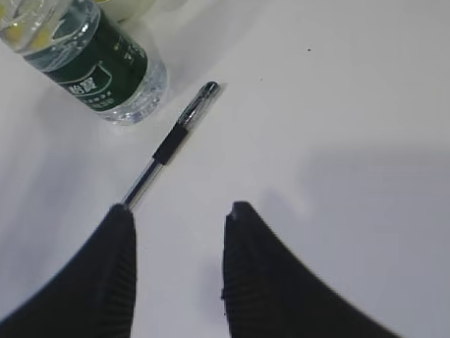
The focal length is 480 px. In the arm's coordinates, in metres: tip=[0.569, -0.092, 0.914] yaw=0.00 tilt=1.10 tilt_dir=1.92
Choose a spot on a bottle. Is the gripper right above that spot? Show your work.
Bottle: at (72, 36)
Spot straight below the gripper: (345, 309)
Gap right in the picture ≈ -0.116 m
Gap up in the picture ≈ 0.163 m
Picture right, in the arm's axes = (cos(yaw), sin(yaw)) = (cos(0.00), sin(0.00)) = (1.000, 0.000)
Picture up, in the arm's axes = (-sin(yaw), cos(yaw)) = (0.000, 1.000)
Move = gap right · picture right + gap up · picture up = -0.116 · (1.000, 0.000) + 0.163 · (0.000, 1.000) = (-0.116, 0.163) m
Target = tip + move = (0.569, -0.092) + (-0.116, 0.163) = (0.453, 0.071) m
Distance to move = √((-0.116)² + 0.163²) = 0.200 m
Lined up (within 0.02 m)? 0.200 ≥ 0.02, so no
